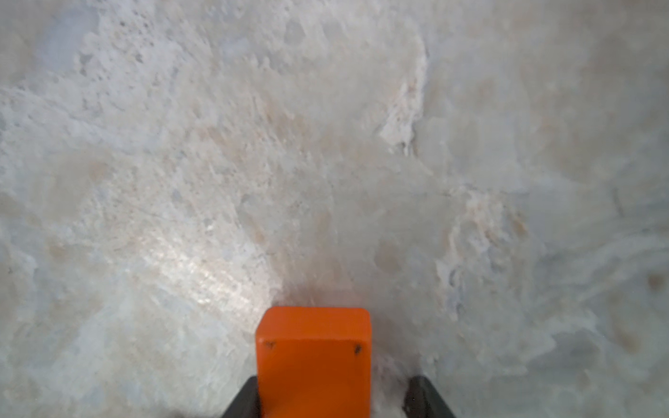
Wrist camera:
The actual distance between the orange block seen at (316, 362) and the spot at (237, 76) is close to 2.8 inches.
Along the camera's viewing axis, the orange block seen at (316, 362) is 3.1 inches out.
From the lens, the spot at (141, 128) is about 3.5 inches away.
The distance separating the spot at (141, 128) and the spot at (587, 29) is roughly 4.7 inches.
The 3D distance between the spot at (32, 5) and the spot at (125, 237) comes to 2.4 inches.
Relative to the camera, the spot at (118, 257) sits at a depth of 3.9 inches.
The distance separating the spot at (668, 152) and the spot at (118, 257) is roughly 6.1 inches.
